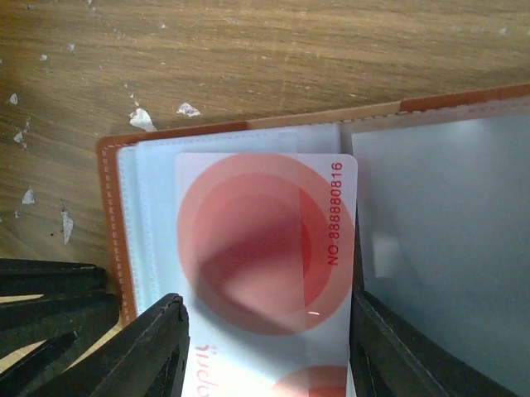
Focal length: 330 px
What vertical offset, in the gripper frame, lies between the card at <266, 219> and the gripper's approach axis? Just 1.1 in up.
